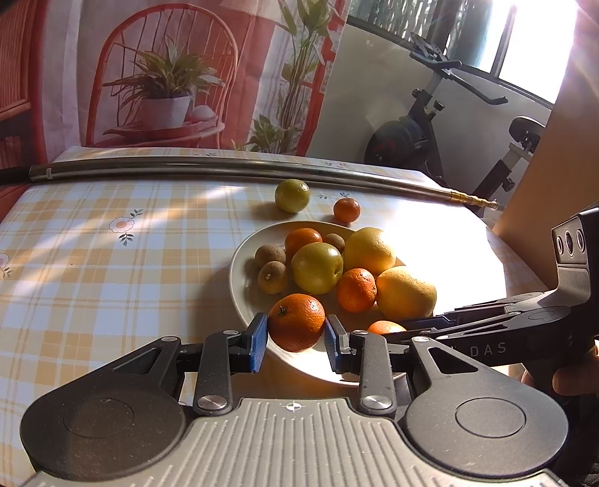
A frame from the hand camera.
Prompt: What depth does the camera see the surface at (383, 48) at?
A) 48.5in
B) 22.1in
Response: A)

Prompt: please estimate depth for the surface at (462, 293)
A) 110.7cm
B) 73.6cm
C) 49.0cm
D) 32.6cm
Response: D)

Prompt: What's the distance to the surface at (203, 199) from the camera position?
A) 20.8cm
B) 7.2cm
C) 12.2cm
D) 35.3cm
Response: D)

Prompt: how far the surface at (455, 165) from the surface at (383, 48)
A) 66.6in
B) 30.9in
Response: B)

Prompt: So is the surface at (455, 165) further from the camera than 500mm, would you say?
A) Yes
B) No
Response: A)

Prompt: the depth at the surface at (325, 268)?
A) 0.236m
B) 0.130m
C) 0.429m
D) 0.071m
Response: A)

